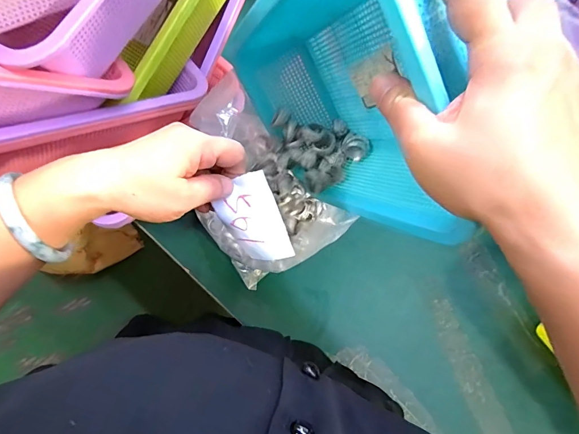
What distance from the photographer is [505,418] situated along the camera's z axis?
0.51m

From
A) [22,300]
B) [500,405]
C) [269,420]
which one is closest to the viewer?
[269,420]

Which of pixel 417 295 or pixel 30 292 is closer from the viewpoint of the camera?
pixel 417 295

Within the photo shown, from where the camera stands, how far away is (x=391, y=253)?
1.980 feet

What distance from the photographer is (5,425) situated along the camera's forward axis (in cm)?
13.3

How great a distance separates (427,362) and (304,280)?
0.680ft

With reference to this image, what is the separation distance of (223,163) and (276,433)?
0.576 ft

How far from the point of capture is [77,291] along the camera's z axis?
3.790 feet

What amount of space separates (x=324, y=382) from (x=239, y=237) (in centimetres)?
13.8

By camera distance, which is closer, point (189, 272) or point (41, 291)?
point (189, 272)

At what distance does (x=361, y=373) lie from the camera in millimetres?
518

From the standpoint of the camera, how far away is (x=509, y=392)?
518 mm

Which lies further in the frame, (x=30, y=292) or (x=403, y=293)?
(x=30, y=292)

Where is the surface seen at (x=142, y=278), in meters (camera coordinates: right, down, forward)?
(-0.522, 0.219, 1.231)

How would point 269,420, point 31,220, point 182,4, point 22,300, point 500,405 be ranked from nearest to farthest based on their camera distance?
point 269,420, point 31,220, point 182,4, point 500,405, point 22,300

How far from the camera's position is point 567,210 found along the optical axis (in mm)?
157

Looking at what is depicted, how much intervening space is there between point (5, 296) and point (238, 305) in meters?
0.33

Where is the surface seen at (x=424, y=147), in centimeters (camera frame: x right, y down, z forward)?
(6.1, -3.1, 17.0)

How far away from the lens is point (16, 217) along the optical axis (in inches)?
8.07

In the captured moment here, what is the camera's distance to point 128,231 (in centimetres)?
115.0

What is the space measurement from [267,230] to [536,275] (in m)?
0.17

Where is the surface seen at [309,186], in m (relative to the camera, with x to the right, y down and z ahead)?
(0.021, -0.033, 0.393)

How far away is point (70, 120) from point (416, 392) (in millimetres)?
543
